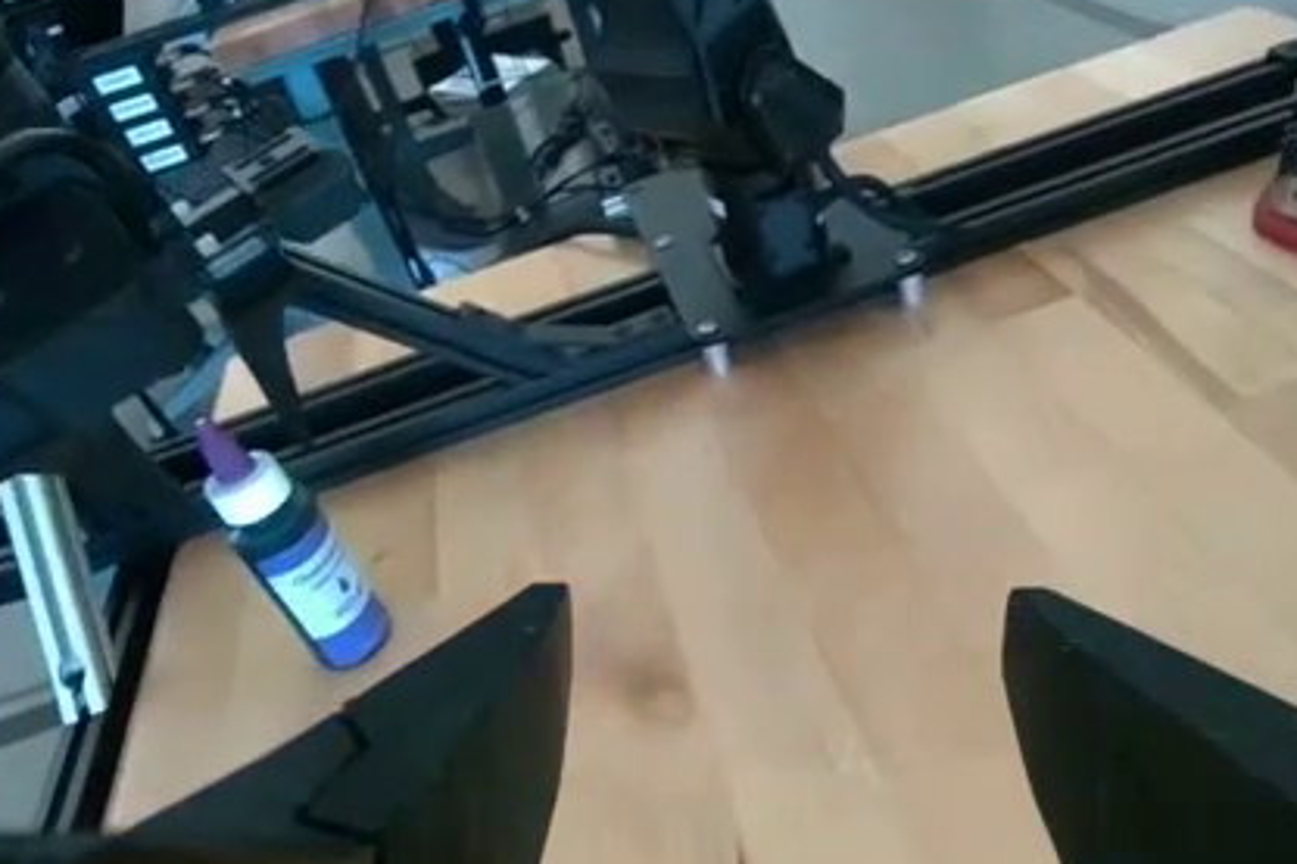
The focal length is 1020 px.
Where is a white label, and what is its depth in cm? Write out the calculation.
Location: (322, 594)
Edge pixels: (292, 612), (353, 570)
Span in the image = sqrt((353 - 292)^2 + (612 - 570)^2) = 74 px
Physical span: about 2.8 cm
Distance from the camera = focal length * physical span / span in the image = 1020 * 2.8 / 74 = 38.6 cm
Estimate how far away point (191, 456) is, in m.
0.545
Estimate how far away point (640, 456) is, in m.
0.483
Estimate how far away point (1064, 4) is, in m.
2.862
